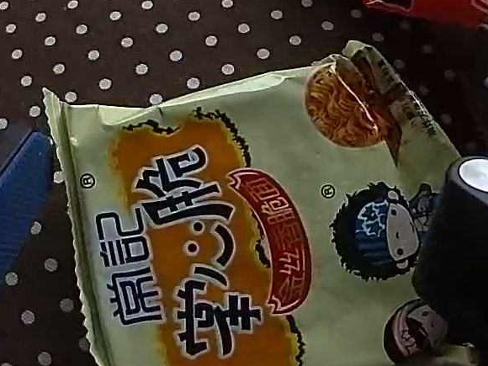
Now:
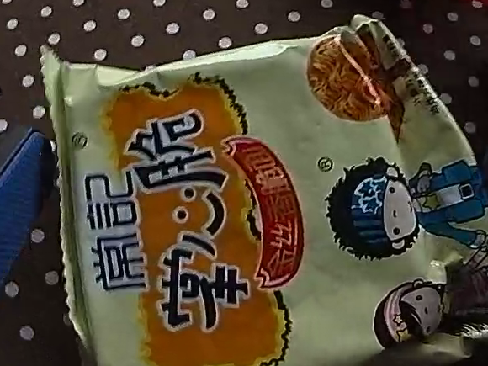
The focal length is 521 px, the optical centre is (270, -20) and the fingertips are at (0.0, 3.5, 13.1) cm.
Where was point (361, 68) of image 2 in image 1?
[357, 95]
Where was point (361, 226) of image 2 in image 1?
[365, 249]
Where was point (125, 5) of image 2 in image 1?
[128, 33]
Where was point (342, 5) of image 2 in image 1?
[342, 27]
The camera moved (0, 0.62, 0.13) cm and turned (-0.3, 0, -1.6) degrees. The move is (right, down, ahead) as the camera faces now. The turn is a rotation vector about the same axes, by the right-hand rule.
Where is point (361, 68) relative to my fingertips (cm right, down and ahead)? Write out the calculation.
Match in image 1: (357, 95)
Lens distortion: small
With the camera's turn undone = (357, 95) rotated by (0.3, 0, 1.6) degrees = (354, 95)
Shift in y = 95 - 68 = 27 px
Pixels from centre = 95 - (-20) = 115 px
Depth = (focal length * move down - pixels from centre * move ahead) / shift = (521 * 0.62 - 115 * 0.13) / 27 = (323.02 - 14.95) / 27 = 308.07 / 27 = 11.4 cm
Right of the camera = (x - centre x) * depth / focal length = (361 - 270) * 11.4 / 521 = 2.0 cm
Down from the camera = (y - centre y) * depth / focal length = (68 - (-20)) * 11.4 / 521 = 1.9 cm
From the fingertips = (right, down, depth) - fingertips = (2.0, 1.9, 11.4) - (0.0, 3.5, 13.1) = (2.0, -1.6, -1.7) cm
Would the fingertips close on that exact spot? no
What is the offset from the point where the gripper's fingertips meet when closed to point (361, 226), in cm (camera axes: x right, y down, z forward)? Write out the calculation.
Match in image 1: (365, 249)
Lens distortion: too large to triangulate
Depth: about 9.2 cm
Right of the camera: about 1.7 cm
Down from the camera: about 4.8 cm
From the fingertips = (right, down, depth) - fingertips = (1.7, 4.8, 9.2) - (0.0, 3.5, 13.1) = (1.7, 1.3, -3.9) cm
Would the fingertips close on that exact spot? maybe
